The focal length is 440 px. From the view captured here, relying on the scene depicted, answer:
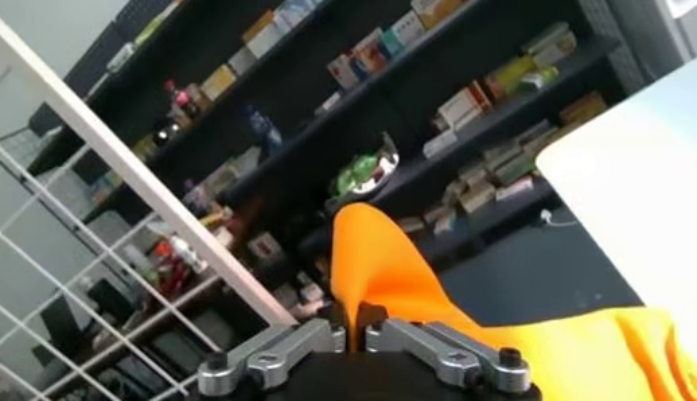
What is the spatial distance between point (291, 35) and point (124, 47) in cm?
72.9

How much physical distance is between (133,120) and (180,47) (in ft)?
1.406

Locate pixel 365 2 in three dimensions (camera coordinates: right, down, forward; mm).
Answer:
(63, -761, 1707)

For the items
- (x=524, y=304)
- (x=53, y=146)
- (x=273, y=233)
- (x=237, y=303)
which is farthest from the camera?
(x=237, y=303)

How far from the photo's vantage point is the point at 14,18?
1.792 meters

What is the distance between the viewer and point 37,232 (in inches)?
89.40

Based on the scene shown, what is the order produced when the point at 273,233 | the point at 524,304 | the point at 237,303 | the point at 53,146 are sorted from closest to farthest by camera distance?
the point at 524,304, the point at 273,233, the point at 53,146, the point at 237,303

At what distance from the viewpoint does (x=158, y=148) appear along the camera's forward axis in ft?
6.450

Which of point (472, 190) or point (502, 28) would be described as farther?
point (472, 190)

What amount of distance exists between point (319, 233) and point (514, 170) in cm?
84.7

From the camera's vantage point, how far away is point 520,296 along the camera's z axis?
5.301ft

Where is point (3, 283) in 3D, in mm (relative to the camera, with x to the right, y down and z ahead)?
(-1984, 475, 2419)

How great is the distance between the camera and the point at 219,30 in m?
1.784

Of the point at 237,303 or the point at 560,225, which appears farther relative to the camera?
the point at 237,303

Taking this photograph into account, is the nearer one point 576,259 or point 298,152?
point 576,259

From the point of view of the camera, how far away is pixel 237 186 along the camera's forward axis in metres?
1.832

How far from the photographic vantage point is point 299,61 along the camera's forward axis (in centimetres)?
182.5

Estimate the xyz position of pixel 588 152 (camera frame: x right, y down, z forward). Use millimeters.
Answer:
(284, -56, 534)

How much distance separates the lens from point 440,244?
1906 mm

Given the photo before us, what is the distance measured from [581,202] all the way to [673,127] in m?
0.119

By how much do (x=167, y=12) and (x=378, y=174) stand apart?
1016mm

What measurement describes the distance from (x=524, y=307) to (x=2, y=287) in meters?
2.762

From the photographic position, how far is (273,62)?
72.22 inches
